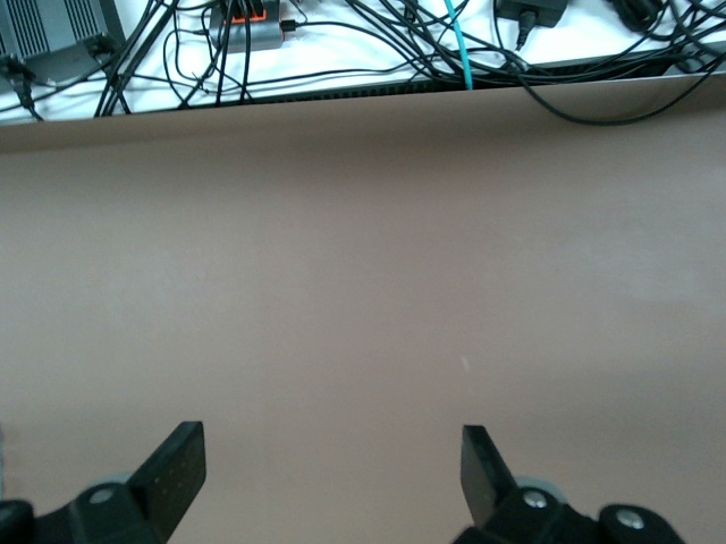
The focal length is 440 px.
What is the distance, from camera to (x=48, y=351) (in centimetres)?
57.4

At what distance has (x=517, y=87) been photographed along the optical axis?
58.0cm

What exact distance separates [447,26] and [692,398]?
56.2 centimetres

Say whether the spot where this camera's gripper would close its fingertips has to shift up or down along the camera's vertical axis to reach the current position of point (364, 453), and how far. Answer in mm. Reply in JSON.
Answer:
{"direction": "down", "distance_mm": 164}

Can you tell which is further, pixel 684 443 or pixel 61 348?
pixel 61 348

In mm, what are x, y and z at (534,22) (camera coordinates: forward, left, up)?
(572, -222, 332)

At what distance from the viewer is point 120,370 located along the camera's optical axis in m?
0.568

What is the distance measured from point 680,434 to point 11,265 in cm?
88.6

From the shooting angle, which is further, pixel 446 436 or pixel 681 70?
pixel 681 70

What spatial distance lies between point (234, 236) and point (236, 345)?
0.465ft

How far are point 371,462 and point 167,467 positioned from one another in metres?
0.461

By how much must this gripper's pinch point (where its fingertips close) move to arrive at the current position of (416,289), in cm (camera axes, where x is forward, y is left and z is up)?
(39.5, -7.5, 4.0)

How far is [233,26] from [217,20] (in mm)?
27

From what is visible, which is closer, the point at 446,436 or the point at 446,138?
the point at 446,436

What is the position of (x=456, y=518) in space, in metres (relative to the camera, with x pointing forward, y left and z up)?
(0.531, -0.110, -0.298)

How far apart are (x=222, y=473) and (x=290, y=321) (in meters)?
0.209

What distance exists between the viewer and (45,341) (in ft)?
1.888

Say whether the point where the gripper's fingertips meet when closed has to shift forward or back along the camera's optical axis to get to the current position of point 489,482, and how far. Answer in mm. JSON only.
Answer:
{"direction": "back", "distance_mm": 50}

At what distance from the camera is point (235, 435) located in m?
0.553

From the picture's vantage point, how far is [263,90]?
23.36 inches

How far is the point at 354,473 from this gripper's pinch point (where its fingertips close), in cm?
42.2

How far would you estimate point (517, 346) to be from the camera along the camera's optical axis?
0.546 meters

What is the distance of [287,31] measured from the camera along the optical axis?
596 mm

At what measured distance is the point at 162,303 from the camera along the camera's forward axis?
573 millimetres

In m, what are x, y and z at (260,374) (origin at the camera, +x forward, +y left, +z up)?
(0.558, 0.134, -0.128)
